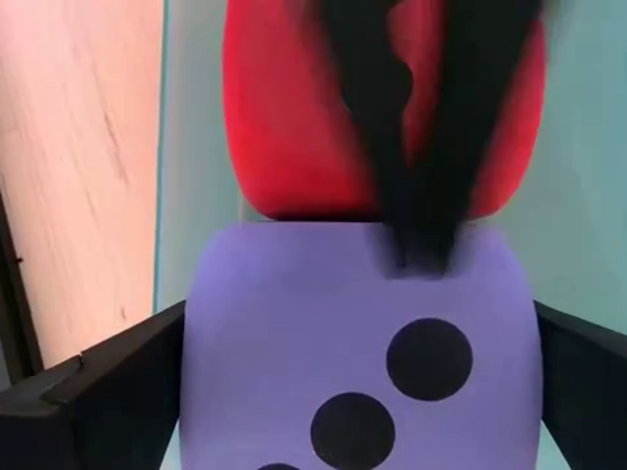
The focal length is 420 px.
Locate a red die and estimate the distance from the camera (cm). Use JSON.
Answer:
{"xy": [285, 119], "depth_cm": 8.0}

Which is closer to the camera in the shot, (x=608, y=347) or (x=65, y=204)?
(x=608, y=347)

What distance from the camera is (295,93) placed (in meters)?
0.078

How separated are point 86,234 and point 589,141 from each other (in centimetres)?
22.3

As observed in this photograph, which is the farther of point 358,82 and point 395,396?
point 395,396

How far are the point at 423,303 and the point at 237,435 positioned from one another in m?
0.046

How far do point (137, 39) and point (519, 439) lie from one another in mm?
212

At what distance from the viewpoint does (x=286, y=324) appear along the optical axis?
85mm

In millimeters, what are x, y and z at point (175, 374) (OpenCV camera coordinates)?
(-30, 30, 90)

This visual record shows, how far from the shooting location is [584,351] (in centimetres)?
7.9

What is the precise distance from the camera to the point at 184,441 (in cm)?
8.4

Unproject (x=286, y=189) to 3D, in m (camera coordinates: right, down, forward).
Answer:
(-0.005, -0.009, 0.087)

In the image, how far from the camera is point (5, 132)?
20.1 centimetres

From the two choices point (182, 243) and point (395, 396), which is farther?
point (182, 243)

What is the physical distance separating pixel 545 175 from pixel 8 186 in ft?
0.794

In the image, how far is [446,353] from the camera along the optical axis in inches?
3.33

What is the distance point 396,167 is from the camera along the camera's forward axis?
68 millimetres

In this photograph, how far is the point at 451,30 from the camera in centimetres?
5.7

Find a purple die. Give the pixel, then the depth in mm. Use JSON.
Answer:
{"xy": [349, 353], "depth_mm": 85}
